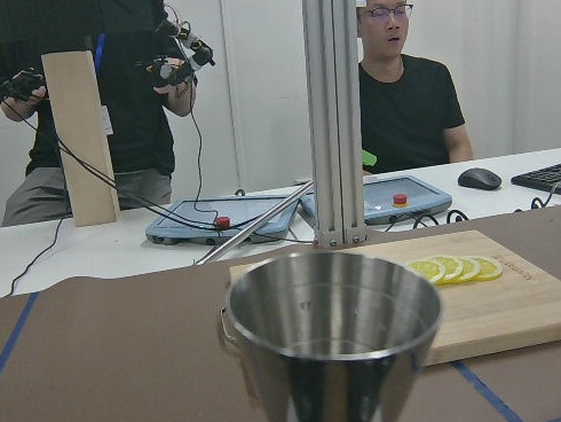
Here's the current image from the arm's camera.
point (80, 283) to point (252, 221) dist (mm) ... 430
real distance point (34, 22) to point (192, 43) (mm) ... 339
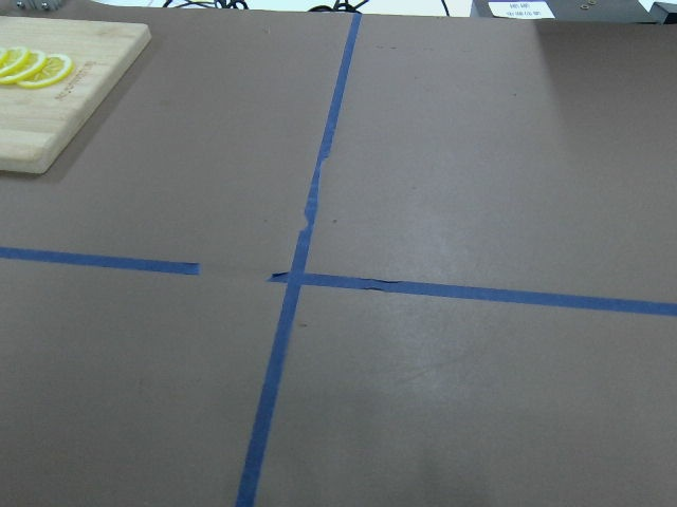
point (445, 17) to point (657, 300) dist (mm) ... 410
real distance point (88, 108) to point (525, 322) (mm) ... 434
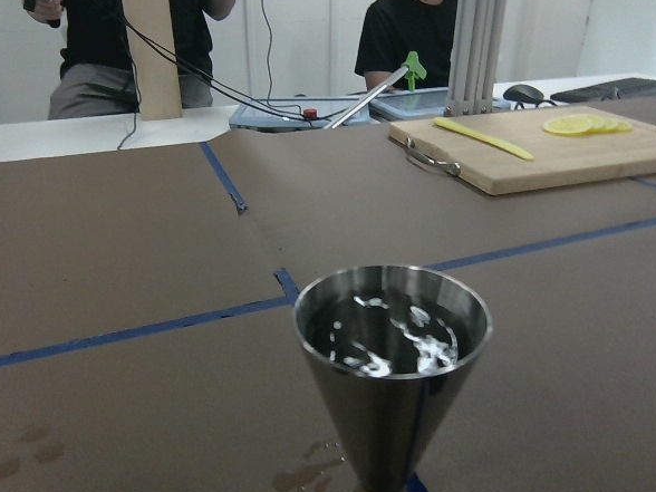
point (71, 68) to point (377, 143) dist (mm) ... 1121
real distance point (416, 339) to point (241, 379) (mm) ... 140
